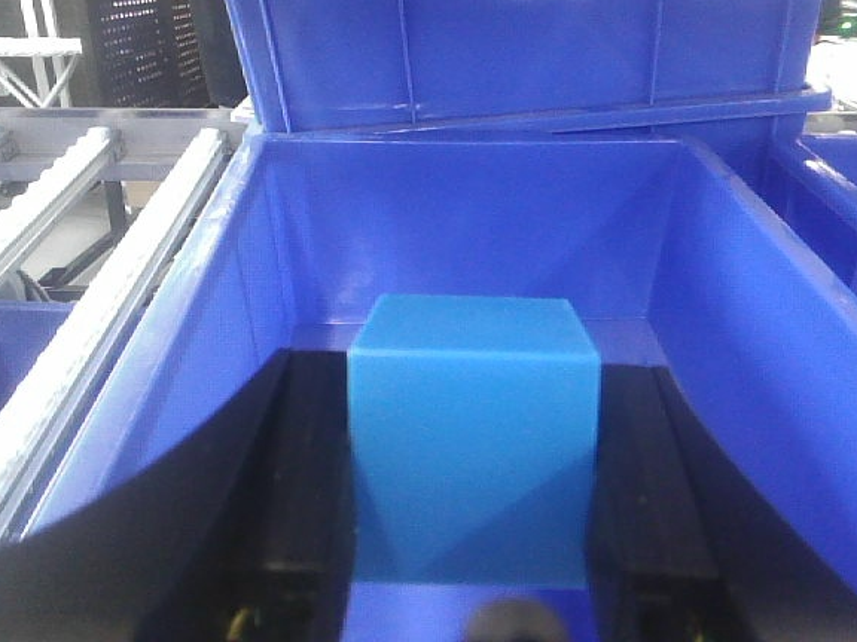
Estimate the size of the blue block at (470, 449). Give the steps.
Real size ≈ 4.2 cm
Endpoints: (467, 582), (475, 298)
Size in the image = √((475 − 467)² + (582 − 298)²) = 284 px
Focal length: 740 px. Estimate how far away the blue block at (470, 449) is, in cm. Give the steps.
Distance from the camera = focal length × real size / size in the image = 740 × 4.2 / 284 = 10.9 cm
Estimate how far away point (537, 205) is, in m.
0.58
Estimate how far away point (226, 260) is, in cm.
42.5
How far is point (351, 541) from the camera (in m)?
0.10
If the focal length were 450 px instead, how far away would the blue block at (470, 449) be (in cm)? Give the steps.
Distance from the camera = focal length × real size / size in the image = 450 × 4.2 / 284 = 6.7 cm
